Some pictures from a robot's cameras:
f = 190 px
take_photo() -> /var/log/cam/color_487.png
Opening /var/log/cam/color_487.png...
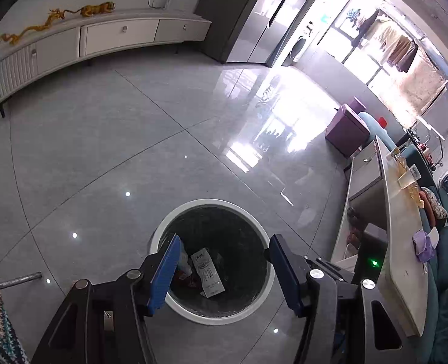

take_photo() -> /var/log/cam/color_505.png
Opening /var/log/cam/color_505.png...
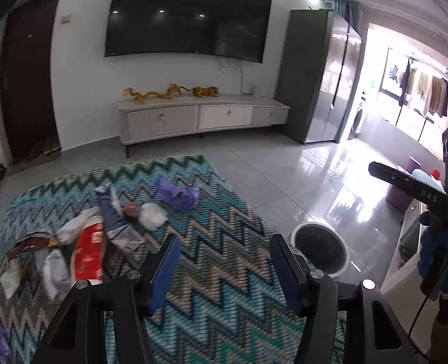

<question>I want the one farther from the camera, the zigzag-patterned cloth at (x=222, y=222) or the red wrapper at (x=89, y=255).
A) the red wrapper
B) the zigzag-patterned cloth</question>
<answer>B</answer>
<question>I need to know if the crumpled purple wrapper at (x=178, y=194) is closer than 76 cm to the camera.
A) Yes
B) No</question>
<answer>A</answer>
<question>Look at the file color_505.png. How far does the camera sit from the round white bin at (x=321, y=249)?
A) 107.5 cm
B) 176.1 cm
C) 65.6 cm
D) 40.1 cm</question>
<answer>C</answer>
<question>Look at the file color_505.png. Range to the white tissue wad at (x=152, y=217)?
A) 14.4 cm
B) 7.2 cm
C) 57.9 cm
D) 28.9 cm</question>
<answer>D</answer>
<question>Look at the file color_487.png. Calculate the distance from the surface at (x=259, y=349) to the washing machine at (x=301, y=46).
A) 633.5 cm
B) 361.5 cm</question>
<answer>B</answer>
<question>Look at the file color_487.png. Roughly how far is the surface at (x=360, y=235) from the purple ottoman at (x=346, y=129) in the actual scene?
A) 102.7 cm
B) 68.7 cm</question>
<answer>A</answer>
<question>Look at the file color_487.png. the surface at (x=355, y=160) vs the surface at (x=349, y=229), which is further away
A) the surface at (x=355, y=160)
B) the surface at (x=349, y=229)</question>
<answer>A</answer>
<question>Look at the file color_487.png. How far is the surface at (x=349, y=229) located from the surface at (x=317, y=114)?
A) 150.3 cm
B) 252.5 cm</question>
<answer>A</answer>
